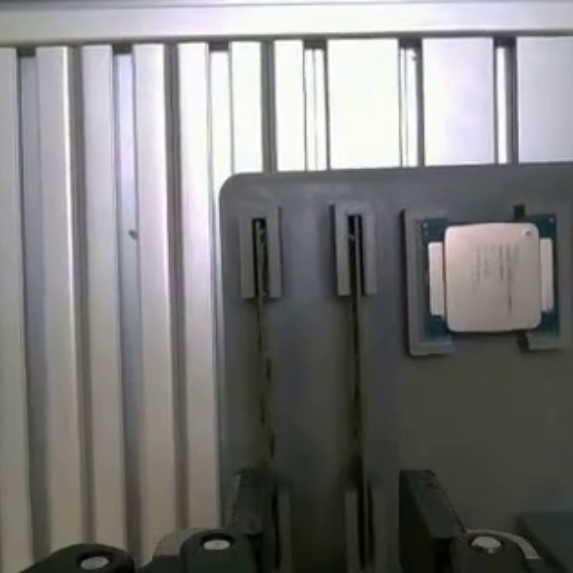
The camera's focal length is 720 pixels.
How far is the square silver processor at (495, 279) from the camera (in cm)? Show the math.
Real size ≈ 4.2 cm
Edge pixels: (495, 223), (495, 330)
Apparent size = 330 − 223 = 107 px
Depth = focal length × real size ÷ apparent size = 720 × 4.2 ÷ 107 = 28.3 cm
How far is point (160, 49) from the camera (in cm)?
30.1
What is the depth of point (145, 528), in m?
0.307
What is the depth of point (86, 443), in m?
0.305
